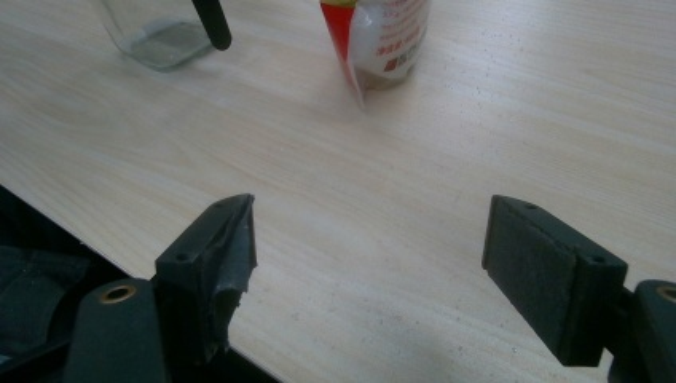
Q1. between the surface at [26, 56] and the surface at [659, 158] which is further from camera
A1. surface at [26, 56]

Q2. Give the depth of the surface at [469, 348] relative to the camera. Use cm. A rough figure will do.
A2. 13

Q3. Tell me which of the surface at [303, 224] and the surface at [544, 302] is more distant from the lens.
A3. surface at [303, 224]

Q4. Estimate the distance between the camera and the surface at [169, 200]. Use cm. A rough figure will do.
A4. 19

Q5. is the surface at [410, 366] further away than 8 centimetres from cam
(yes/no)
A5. Yes

